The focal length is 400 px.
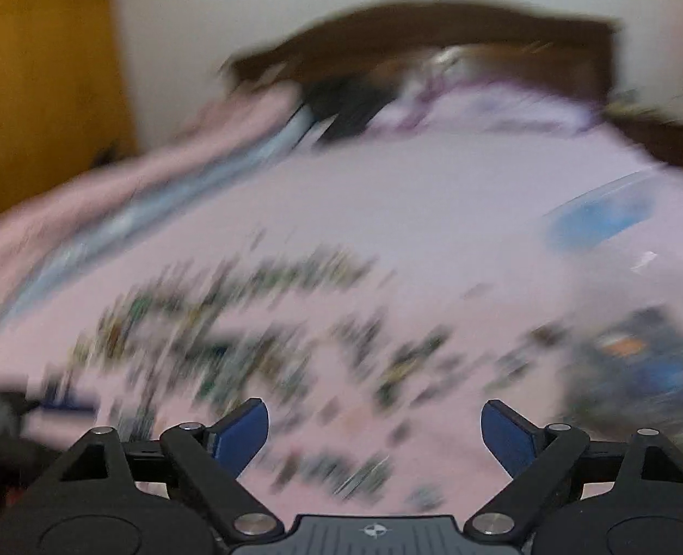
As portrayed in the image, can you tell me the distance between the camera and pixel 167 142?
2.561m

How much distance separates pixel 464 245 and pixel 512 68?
160.0 centimetres

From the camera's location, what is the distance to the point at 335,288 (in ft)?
1.491

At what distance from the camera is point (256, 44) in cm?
207.0

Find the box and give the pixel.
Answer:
(670, 364)

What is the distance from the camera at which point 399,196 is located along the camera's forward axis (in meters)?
0.751

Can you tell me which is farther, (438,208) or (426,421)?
(438,208)

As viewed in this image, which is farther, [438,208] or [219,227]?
[219,227]

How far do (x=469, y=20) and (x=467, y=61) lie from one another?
23.0cm

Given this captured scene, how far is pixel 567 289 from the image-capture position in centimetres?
37.1

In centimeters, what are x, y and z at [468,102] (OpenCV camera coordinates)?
(54.3, -78.5, 160.7)

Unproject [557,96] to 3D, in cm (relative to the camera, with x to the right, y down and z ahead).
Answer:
(97.0, -86.6, 154.7)

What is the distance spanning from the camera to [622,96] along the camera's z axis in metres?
1.405

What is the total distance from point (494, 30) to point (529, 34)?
171 mm

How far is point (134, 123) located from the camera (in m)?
2.575

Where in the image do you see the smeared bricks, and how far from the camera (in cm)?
[234,363], 36.2 cm

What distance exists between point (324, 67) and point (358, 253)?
183.8 centimetres

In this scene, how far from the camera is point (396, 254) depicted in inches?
20.08

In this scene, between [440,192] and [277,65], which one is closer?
[440,192]
